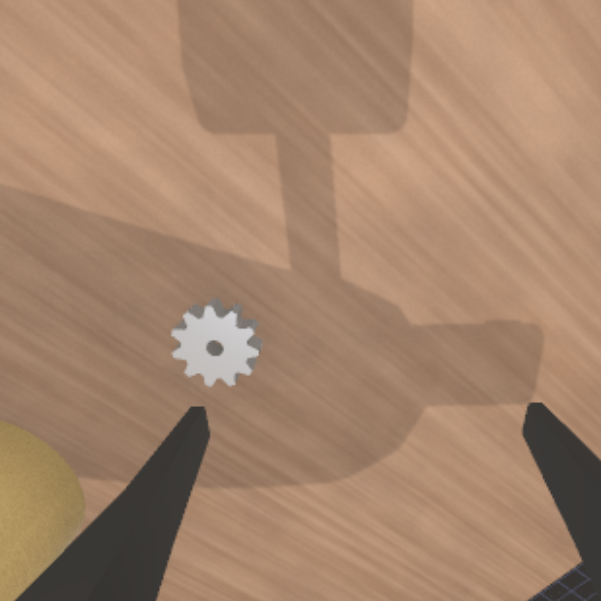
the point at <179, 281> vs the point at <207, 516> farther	The point at <207, 516>.
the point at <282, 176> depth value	16 centimetres.
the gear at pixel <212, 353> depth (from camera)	17 centimetres.
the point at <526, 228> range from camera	16 centimetres.
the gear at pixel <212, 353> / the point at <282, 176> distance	7 centimetres.
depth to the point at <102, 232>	17 centimetres.
